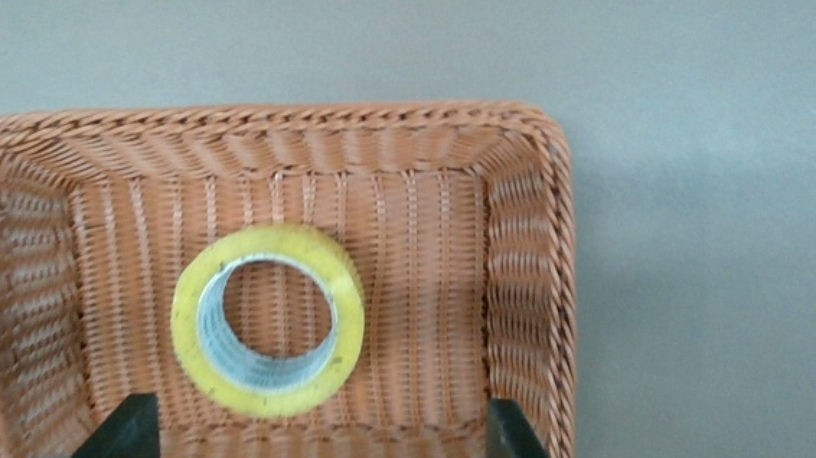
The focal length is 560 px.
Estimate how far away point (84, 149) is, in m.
0.332
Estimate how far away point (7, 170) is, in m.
0.327
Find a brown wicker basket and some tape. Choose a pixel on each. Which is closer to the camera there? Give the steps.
Brown wicker basket: at (90, 205), depth ≈ 36.8 cm
Tape: at (254, 383), depth ≈ 33.3 cm
Comparison: 33.3 < 36.8
Closer: tape
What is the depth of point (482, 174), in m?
0.361
